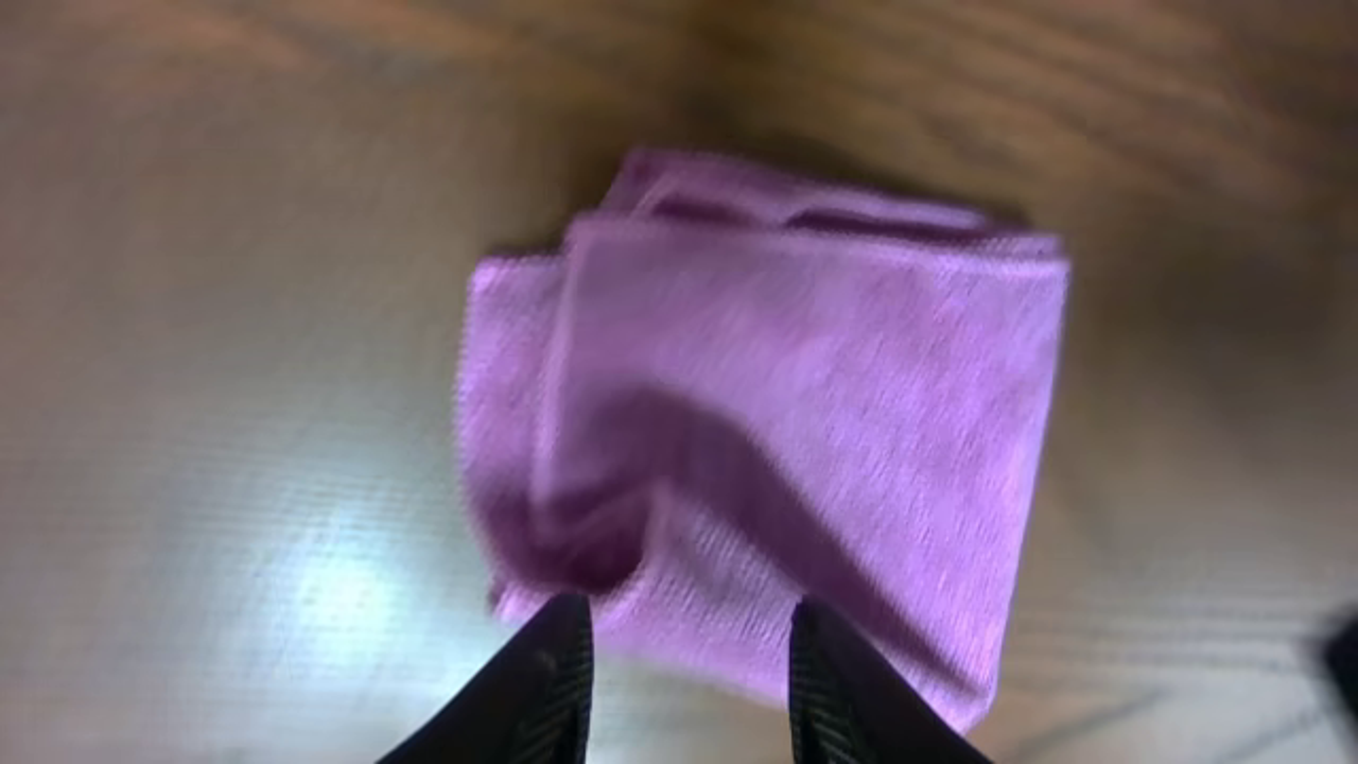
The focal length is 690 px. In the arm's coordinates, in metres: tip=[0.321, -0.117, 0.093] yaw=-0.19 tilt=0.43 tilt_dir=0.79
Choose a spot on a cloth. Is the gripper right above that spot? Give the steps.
Cloth: at (807, 404)
Where the gripper would land: (596, 478)
Offset right in the picture ≈ 0.060 m
Offset up in the picture ≈ 0.018 m
Picture right, in the arm's axes = (cos(yaw), sin(yaw)) = (cos(-0.19), sin(-0.19)) = (0.982, -0.189)
Picture up, in the arm's axes = (-sin(yaw), cos(yaw)) = (0.189, 0.982)
Move = offset right × picture right + offset up × picture up = 0.060 × (0.982, -0.189) + 0.018 × (0.189, 0.982) = (0.062, 0.006) m
Target = tip + move = (0.321, -0.117) + (0.062, 0.006) = (0.383, -0.111) m
Distance to move = √(0.062² + 0.006²) = 0.062 m
Lined up (within 0.02 m)? 0.062 ≥ 0.02, so no
